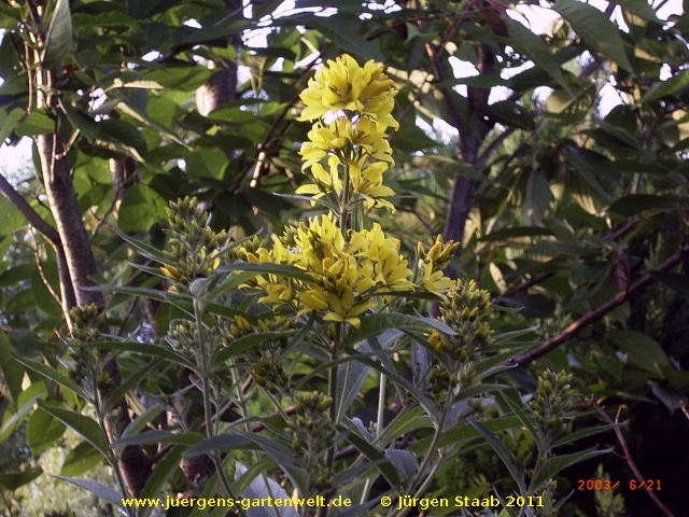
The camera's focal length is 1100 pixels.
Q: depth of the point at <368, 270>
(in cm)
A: 81.7 cm
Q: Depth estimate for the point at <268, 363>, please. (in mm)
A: 821 mm
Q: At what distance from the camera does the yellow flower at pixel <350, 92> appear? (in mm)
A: 874 mm
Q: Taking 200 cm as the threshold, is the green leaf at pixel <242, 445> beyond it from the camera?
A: No
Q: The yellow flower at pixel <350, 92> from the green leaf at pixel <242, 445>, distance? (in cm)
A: 29.1 cm
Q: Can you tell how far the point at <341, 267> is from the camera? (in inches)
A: 31.6 in
